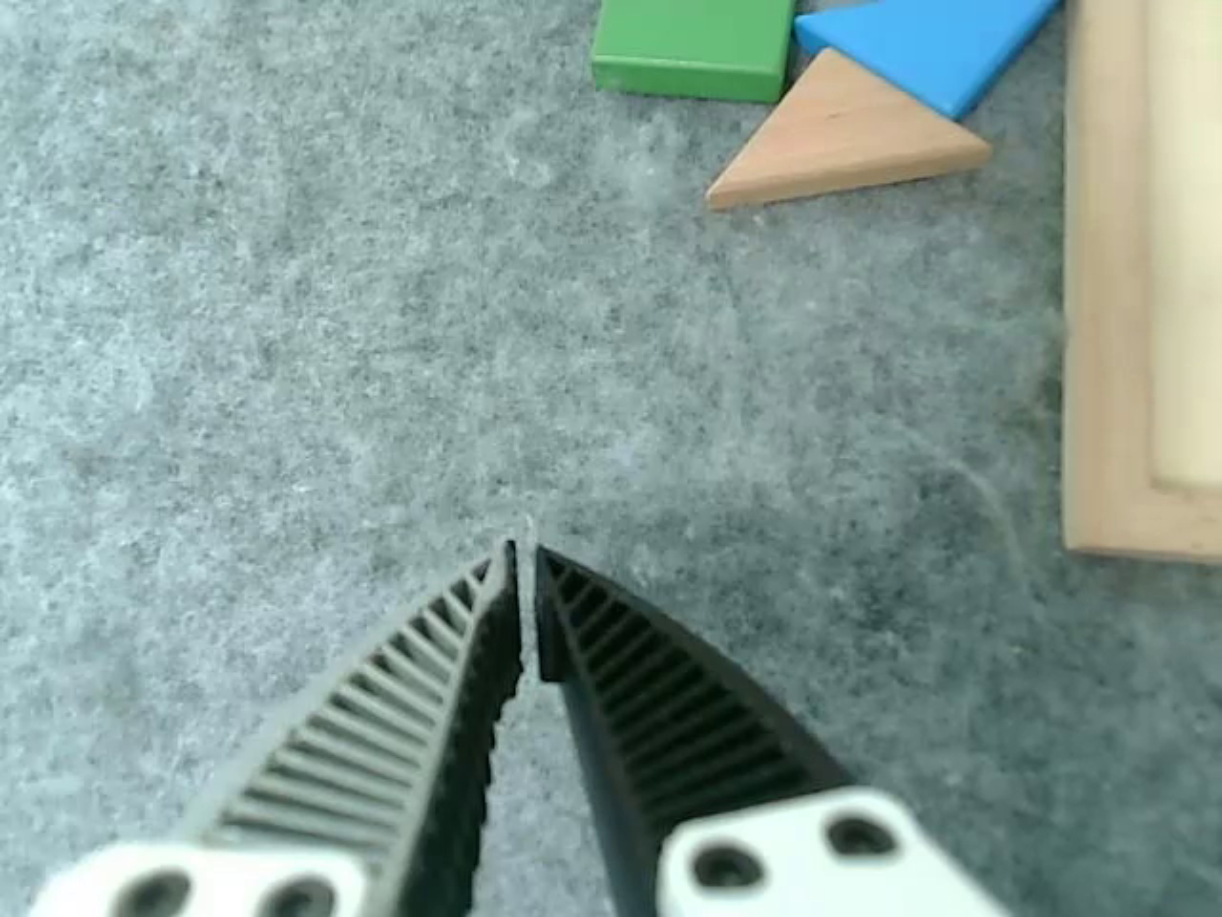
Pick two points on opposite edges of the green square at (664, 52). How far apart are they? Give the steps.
Real span: about 2.2 cm
Edge pixels: (592, 52), (789, 52)
Span in the image = 789 - 592 = 197 px
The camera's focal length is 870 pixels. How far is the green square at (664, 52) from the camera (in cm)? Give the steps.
Depth = focal length * real span / span in the image = 870 * 2.2 / 197 = 9.7 cm
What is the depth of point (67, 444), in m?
0.102
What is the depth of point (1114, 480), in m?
0.084
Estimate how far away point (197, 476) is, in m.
0.100
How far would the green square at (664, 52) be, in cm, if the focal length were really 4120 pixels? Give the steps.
Depth = focal length * real span / span in the image = 4120 * 2.2 / 197 = 46.0 cm
